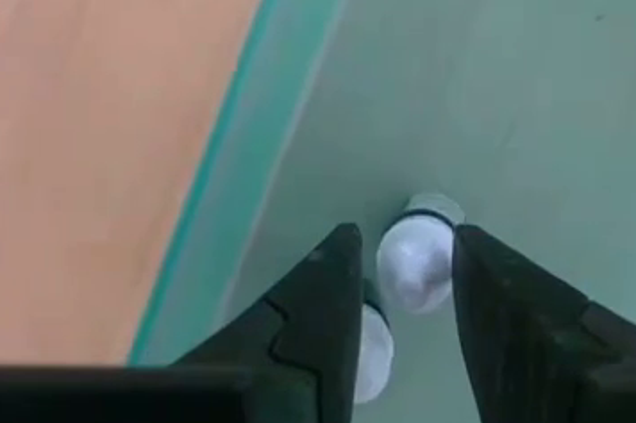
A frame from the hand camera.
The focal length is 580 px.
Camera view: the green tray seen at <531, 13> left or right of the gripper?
Pretty sure it's right.
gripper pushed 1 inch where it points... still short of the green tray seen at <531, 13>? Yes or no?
Yes.
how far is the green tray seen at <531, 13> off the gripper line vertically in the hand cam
It's 1.6 inches up.
